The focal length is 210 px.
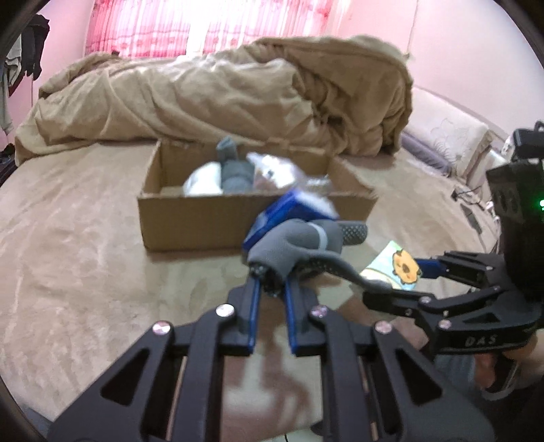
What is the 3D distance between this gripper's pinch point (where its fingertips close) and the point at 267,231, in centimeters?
4.0

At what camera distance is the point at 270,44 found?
44.7 cm

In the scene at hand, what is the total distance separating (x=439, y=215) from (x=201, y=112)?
0.63 meters

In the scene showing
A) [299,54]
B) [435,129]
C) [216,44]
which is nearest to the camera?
[299,54]

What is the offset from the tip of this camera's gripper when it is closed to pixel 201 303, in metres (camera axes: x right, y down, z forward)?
(-0.057, 0.036, 0.028)

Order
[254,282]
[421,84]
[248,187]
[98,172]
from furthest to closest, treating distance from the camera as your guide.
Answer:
[421,84] > [98,172] > [248,187] > [254,282]

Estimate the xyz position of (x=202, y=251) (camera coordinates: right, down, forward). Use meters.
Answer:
(-0.067, 0.031, 0.195)

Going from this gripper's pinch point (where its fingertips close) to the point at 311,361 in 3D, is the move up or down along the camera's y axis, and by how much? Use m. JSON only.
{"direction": "down", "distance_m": 0.085}

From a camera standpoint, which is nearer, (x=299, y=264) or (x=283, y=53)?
(x=299, y=264)

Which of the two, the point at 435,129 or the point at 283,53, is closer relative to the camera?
the point at 283,53

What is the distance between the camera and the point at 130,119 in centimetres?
32.3

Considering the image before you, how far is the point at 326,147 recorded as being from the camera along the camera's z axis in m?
0.52

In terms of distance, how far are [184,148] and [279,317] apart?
0.718 ft

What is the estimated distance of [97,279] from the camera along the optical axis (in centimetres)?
13.8

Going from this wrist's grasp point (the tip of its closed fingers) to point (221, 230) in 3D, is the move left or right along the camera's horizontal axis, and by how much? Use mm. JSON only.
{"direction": "left", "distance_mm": 43}

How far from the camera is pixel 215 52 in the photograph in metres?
0.52

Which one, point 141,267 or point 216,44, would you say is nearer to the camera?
point 141,267

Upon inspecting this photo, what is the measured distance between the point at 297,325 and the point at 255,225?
0.11 metres

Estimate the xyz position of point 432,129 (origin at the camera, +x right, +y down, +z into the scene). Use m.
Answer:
(1.089, -0.609, 0.986)

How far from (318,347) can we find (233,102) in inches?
16.74

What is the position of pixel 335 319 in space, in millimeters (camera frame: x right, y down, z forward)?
(26, 39, 73)

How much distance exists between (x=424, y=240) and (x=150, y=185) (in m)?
0.43

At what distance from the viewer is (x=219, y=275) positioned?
18.2 cm

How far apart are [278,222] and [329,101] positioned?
44.7cm

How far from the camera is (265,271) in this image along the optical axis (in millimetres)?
106

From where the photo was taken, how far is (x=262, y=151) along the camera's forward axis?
0.27 m

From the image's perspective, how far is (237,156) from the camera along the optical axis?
25.8 cm
